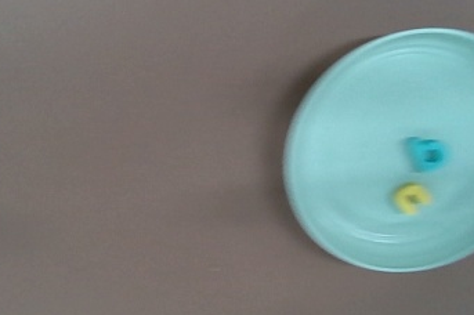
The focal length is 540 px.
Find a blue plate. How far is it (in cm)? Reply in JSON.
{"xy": [453, 89], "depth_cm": 41.3}
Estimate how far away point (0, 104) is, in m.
0.42
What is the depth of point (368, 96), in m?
0.41
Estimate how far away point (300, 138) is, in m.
0.42
